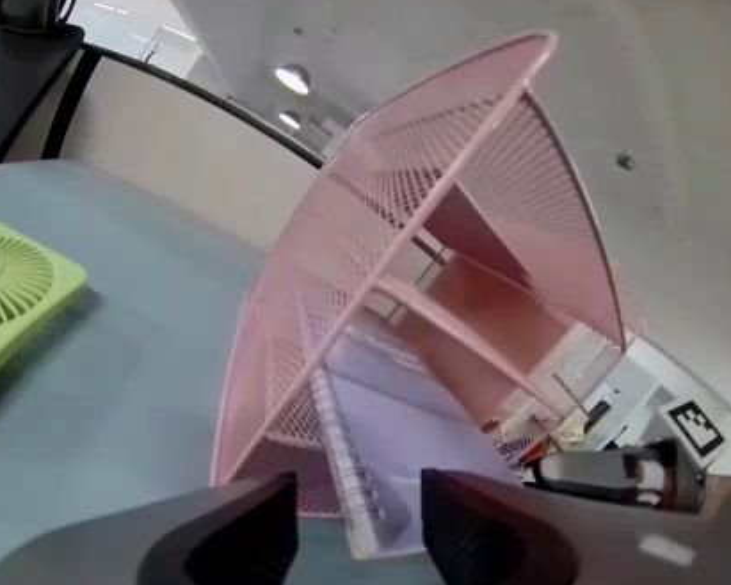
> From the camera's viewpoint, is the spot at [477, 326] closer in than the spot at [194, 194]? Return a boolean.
True
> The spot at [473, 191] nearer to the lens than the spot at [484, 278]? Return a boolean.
True
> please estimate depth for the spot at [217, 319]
From where the picture was taken, the spot at [217, 319] is about 281 millimetres away.
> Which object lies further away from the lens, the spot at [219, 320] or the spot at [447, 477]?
As for the spot at [219, 320] and the spot at [447, 477], the farther away is the spot at [219, 320].
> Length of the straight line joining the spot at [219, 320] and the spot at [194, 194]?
As the crow flies, the spot at [219, 320] to the spot at [194, 194] is 430 millimetres.
